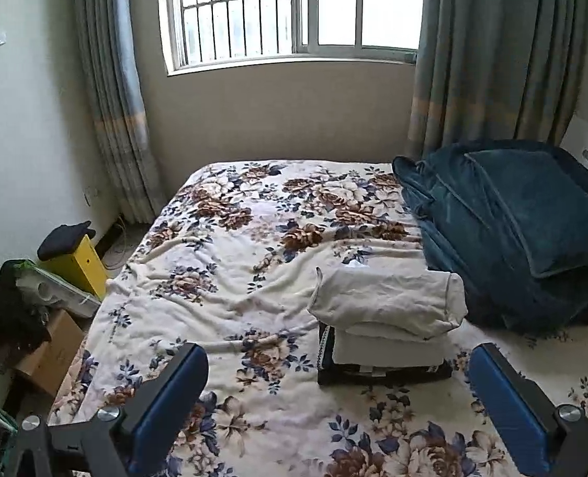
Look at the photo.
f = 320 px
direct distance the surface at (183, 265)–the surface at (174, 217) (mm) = 288
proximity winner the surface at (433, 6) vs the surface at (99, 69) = surface at (433, 6)
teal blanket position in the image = (523, 235)
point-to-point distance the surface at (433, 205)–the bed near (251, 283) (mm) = 583
